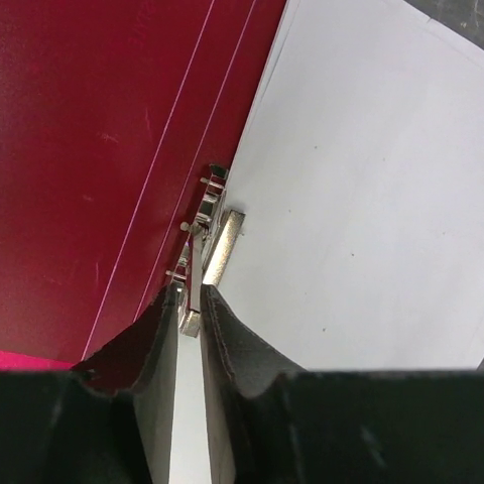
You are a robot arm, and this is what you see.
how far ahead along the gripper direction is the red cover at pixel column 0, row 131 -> 7.2 cm
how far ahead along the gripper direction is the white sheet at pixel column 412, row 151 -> 11.3 cm
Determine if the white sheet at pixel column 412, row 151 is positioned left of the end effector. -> no
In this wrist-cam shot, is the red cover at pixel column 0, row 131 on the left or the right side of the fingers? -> left
